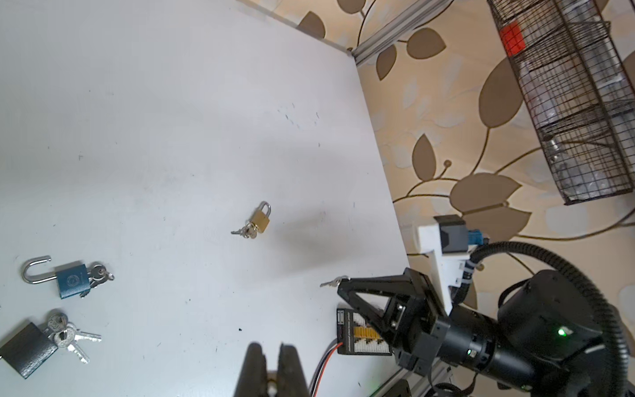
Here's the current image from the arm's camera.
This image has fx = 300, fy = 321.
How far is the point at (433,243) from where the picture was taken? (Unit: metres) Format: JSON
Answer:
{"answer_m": 0.324}
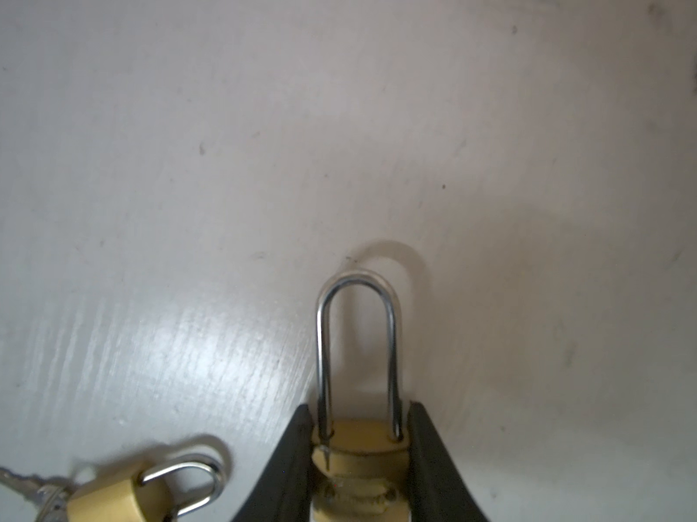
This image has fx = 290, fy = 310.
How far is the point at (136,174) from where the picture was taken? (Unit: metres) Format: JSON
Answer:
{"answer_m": 0.089}
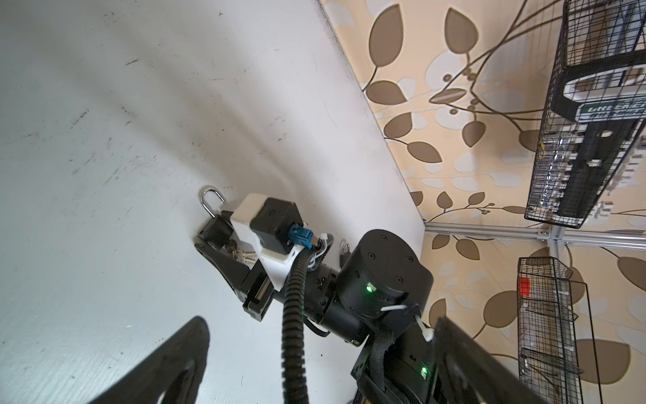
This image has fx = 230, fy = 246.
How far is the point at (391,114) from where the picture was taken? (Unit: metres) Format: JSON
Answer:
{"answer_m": 0.621}
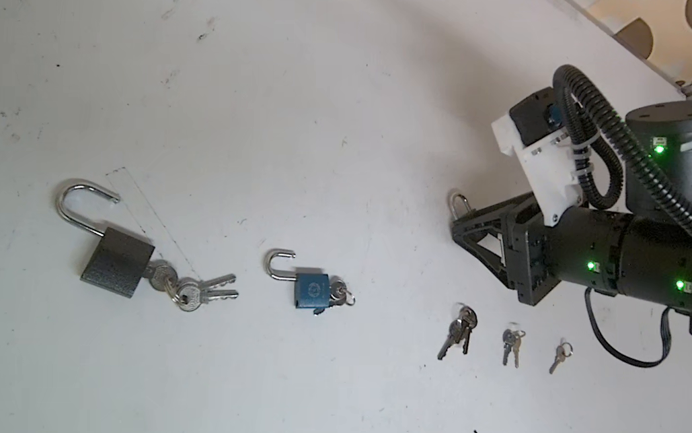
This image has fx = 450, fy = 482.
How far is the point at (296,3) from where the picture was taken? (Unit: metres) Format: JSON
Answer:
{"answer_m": 0.395}
